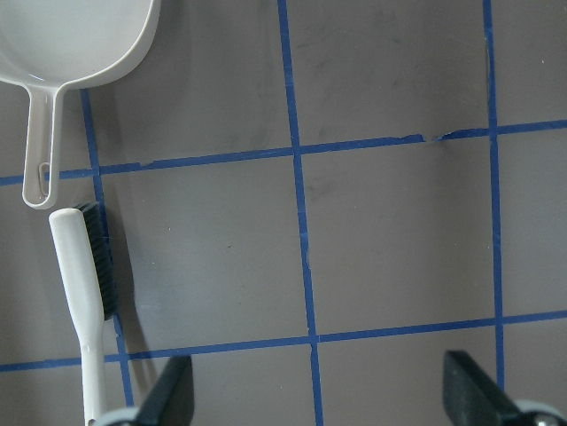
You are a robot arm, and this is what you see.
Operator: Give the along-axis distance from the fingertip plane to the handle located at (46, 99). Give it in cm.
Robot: 29.5
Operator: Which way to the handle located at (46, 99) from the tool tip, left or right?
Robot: left
